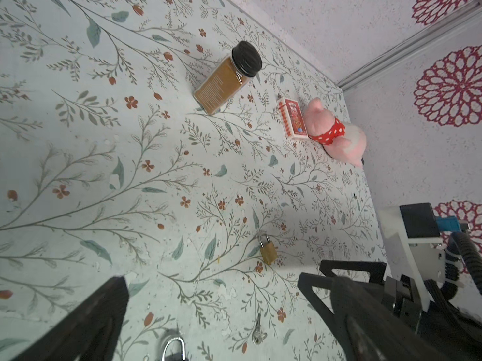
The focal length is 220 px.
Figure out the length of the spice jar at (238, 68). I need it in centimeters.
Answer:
10.9 cm, roughly.
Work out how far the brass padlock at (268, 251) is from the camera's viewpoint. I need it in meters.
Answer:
I'd estimate 0.331 m.
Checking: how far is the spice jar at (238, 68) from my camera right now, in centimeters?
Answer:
Estimated at 27.9 cm.
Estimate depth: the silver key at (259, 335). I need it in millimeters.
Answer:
292 mm from the camera.
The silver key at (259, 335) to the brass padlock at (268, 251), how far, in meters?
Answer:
Looks like 0.100 m.
